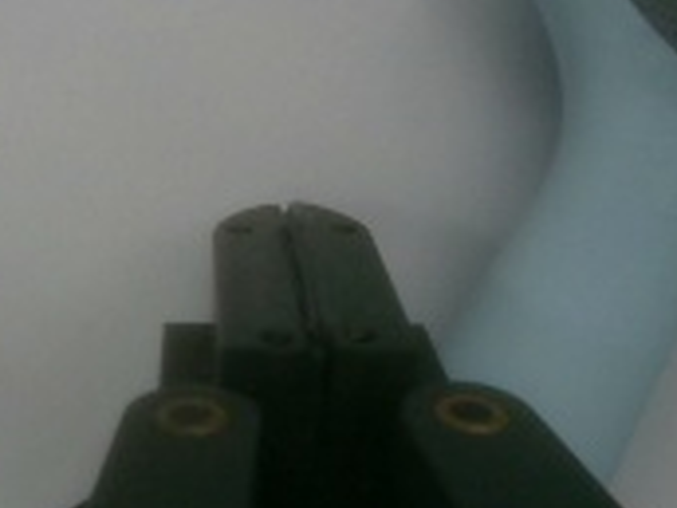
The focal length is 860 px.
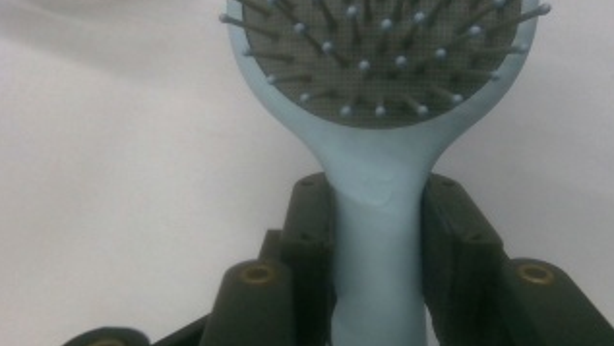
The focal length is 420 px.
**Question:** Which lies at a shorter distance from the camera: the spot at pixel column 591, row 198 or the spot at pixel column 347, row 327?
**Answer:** the spot at pixel column 347, row 327

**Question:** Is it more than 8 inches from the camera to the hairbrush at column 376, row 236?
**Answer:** no

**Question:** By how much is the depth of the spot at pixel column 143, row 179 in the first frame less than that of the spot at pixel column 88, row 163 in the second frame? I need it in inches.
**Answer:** 2.1 inches

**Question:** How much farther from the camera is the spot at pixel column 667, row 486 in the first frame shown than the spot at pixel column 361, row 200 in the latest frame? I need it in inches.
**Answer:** 1.9 inches

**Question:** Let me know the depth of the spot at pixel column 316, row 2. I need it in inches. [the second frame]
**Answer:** roughly 3.2 inches

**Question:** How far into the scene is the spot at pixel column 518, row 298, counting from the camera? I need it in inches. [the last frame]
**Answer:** roughly 2.3 inches

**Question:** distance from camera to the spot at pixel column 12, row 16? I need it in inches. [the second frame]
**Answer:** roughly 9.0 inches

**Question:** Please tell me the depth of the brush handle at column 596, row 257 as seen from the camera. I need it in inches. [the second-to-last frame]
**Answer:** roughly 3.7 inches

